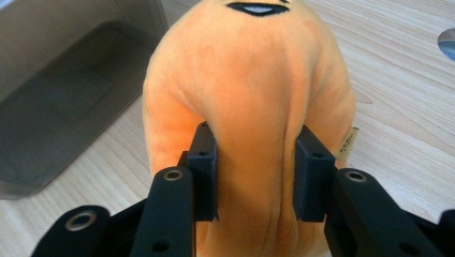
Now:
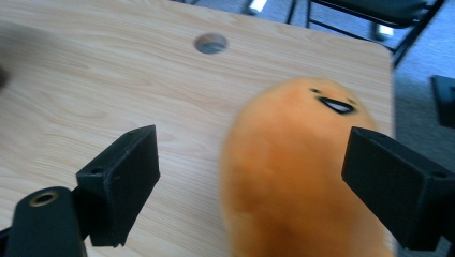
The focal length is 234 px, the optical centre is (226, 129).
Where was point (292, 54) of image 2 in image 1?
out of view
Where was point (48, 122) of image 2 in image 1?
hidden
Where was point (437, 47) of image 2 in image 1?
out of view
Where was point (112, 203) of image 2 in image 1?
on the gripper
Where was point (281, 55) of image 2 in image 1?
out of view
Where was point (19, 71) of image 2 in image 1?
hidden
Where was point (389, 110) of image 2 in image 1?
out of view
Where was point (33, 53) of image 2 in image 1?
hidden
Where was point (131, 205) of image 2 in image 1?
on the gripper
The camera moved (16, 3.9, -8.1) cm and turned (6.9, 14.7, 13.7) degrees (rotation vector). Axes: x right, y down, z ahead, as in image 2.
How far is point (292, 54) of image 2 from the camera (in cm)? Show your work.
Same point in image 1: out of view, so can't triangulate
Depth by eye ~ 32.8 cm
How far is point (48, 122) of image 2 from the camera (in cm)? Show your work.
Same point in image 1: hidden, so can't triangulate
Depth by eye ~ 26.8 cm
